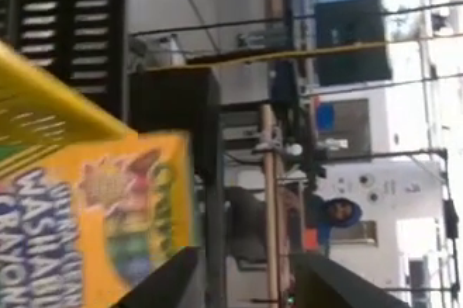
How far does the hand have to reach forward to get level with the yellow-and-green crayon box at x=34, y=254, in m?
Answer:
Estimated 0.04 m.
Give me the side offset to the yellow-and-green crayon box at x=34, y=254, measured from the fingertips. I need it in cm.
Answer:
Looks like 7 cm left.
